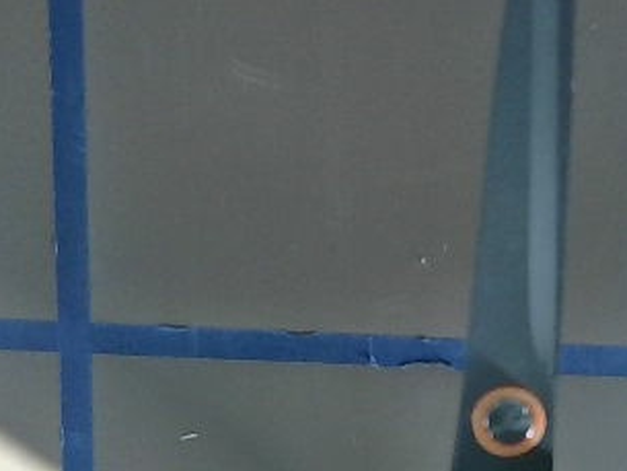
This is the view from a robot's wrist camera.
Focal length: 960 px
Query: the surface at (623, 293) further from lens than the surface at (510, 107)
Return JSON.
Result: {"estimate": true}
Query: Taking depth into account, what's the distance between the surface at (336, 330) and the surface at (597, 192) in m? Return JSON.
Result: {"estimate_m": 0.09}
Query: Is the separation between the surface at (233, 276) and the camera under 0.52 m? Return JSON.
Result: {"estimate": true}
